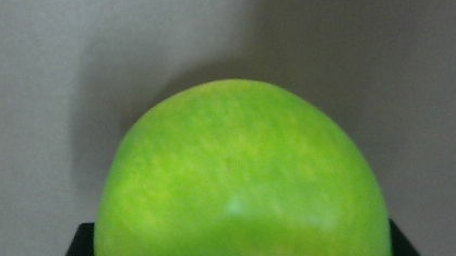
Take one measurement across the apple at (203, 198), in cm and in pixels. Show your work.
Real size ≈ 8.5 cm
Endpoints: (102, 198), (382, 198)
Size in the image = 382 − 102 = 280 px
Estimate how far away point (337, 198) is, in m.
0.139
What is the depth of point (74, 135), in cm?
16.8
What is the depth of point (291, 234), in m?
0.137
